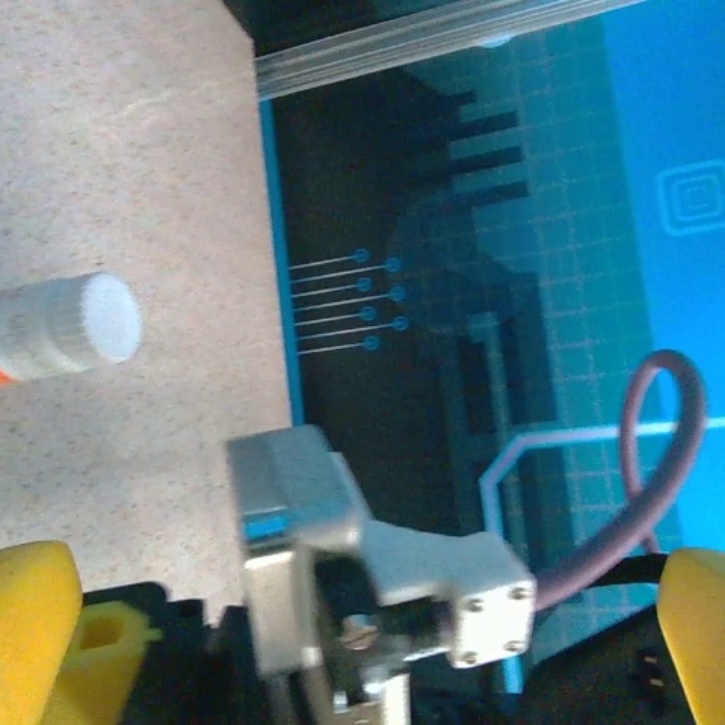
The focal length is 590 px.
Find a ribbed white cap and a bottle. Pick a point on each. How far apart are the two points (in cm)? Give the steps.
Ribbed white cap: pixel (94, 310), depth ≈ 25.2 cm
Bottle: pixel (50, 328), depth ≈ 24.9 cm
Difference across the image ≈ 1.9 cm
Depth difference = 25.2 - 24.9 = 0.3 cm
Distance = √(difference across the image² + depth difference²) = √(1.9² + 0.3²) = 1.9 cm
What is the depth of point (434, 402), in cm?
70.1
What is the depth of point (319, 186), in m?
0.756
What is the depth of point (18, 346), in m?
0.254
